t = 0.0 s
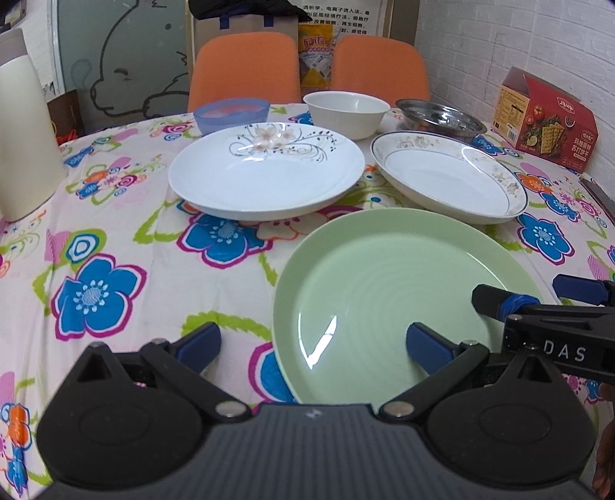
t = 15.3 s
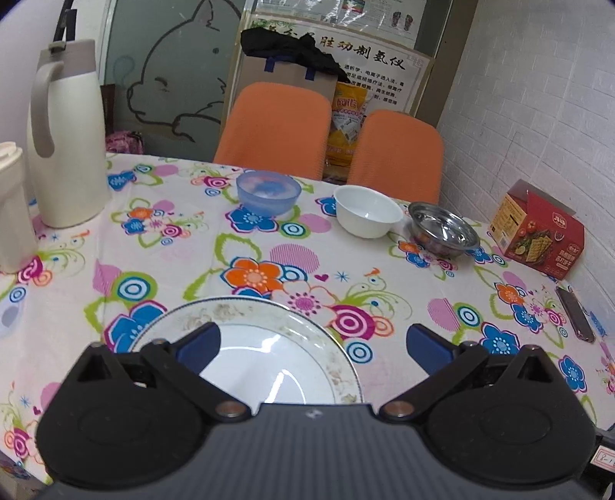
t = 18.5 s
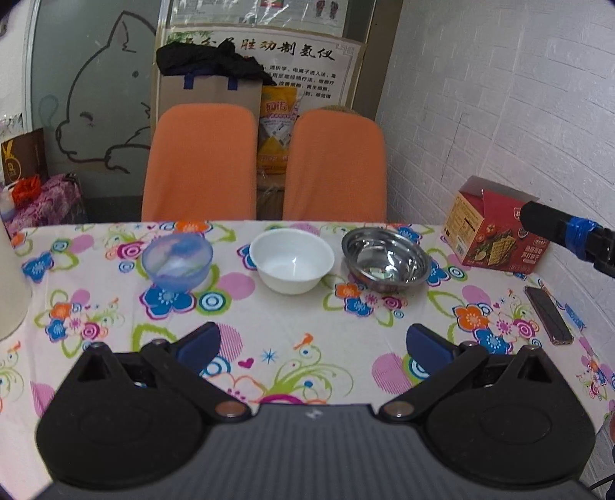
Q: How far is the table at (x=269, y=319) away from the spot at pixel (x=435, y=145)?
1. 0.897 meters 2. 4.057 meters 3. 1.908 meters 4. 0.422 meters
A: 1
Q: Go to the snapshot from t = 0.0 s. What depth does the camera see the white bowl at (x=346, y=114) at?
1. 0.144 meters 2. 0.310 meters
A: 2
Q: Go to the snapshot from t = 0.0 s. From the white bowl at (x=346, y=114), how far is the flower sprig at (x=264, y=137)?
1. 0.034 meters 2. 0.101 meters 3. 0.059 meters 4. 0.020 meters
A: 2
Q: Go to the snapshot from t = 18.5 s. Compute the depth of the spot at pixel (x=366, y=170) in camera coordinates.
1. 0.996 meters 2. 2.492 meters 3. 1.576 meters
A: 1
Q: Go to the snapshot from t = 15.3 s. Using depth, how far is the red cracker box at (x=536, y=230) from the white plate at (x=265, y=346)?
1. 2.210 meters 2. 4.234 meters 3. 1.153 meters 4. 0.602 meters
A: 4
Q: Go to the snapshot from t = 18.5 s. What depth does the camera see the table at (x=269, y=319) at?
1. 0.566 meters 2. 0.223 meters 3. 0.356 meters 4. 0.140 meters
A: 3
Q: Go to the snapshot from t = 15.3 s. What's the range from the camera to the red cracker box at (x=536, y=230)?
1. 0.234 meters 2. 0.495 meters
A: 2
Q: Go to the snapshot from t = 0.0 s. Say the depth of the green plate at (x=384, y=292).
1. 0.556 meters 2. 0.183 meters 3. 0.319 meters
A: 2
